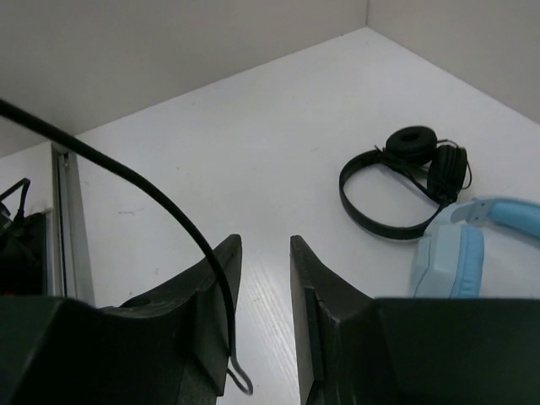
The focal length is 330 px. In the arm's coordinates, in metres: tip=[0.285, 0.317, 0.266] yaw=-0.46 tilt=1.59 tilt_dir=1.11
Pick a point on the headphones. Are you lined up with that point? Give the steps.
Headphones: pixel (413, 147)
Going straight down, the gripper lands at: (300, 379)
Gap right in the picture ≈ 0.166 m
Gap up in the picture ≈ 0.265 m
Picture right, in the arm's axes = (cos(yaw), sin(yaw)) = (cos(-0.46), sin(-0.46)) = (0.896, -0.444)
Picture up, in the arm's axes = (-sin(yaw), cos(yaw)) = (0.444, 0.896)
Move = gap right × picture right + gap up × picture up = 0.166 × (0.896, -0.444) + 0.265 × (0.444, 0.896) = (0.266, 0.164) m
Goal = tip + move = (0.285, 0.317) + (0.266, 0.164) = (0.551, 0.481) m
Length of the move = √(0.266² + 0.164²) = 0.312 m
Lined up (within 0.02 m)? 0.312 ≥ 0.02, so no
